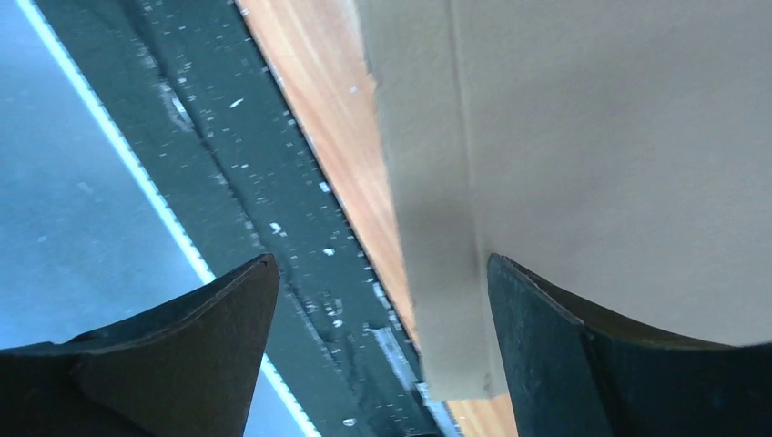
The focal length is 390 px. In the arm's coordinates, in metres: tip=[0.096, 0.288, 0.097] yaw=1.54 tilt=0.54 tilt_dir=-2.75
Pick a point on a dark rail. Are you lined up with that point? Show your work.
Dark rail: at (228, 182)
Spot straight below the gripper: (408, 193)
Error right in the image ~ -0.118 m
Error up in the image ~ 0.000 m
Image right, in the arm's axes = (cos(yaw), sin(yaw)) = (cos(1.54), sin(1.54)) = (0.031, 1.000)
Image up, in the arm's axes = (-sin(yaw), cos(yaw)) = (-1.000, 0.031)
Move = error right * image right + error up * image up = -0.118 * (0.031, 1.000) + 0.000 * (-1.000, 0.031) = (-0.004, -0.118) m
New position = tip + move = (0.096, 0.288) + (-0.004, -0.118) = (0.092, 0.170) m
Length of the move = sqrt((-0.004)**2 + (-0.118)**2) = 0.118 m
Lined up (within 0.02 m)? 0.118 >= 0.02, so no
